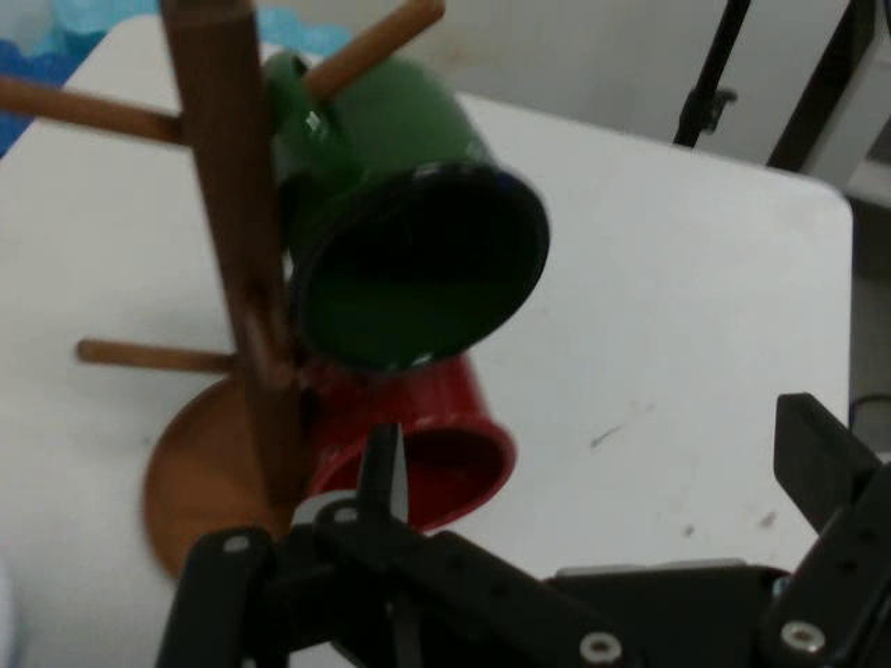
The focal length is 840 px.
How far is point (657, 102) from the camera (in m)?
1.11
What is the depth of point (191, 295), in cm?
52.6
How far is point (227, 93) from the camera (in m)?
0.23
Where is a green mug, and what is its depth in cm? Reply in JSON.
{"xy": [419, 242], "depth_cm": 33.3}
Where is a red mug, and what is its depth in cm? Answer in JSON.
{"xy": [460, 452], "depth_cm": 41.4}
